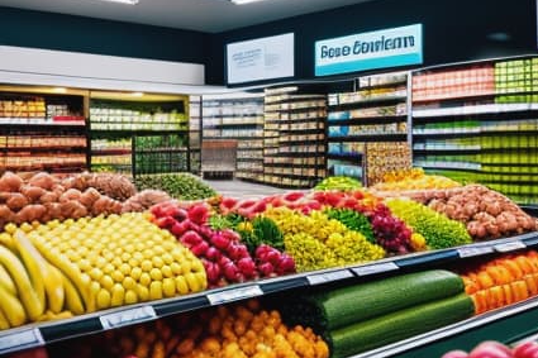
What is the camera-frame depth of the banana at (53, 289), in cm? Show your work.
Edges: (44, 258), (54, 313)
Physical span across the view: about 20.0 cm
Span in the image = sqrt((54 - 44)^2 + (313 - 258)^2) = 56 px
Focal length: about 660 px
Depth = focal length * physical span / span in the image = 660 * 20.0 / 56 = 235.7 cm
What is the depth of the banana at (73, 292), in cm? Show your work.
Edges: (62, 275), (78, 314)
Physical span across the view: about 15.6 cm
Span in the image = sqrt((78 - 62)^2 + (314 - 275)^2) = 42 px
Depth = focal length * physical span / span in the image = 660 * 15.6 / 42 = 245.1 cm
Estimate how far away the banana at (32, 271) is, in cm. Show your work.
Edges: (16, 231), (43, 313)
Physical span across the view: about 31.9 cm
Span in the image = sqrt((43 - 16)^2 + (313 - 231)^2) = 86 px
Depth = focal length * physical span / span in the image = 660 * 31.9 / 86 = 244.8 cm
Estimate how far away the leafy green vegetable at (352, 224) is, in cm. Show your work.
Edges: (325, 211), (375, 241)
Physical span across the view: about 33.5 cm
Span in the image = sqrt((375 - 325)^2 + (241 - 211)^2) = 58 px
Depth = focal length * physical span / span in the image = 660 * 33.5 / 58 = 381.2 cm
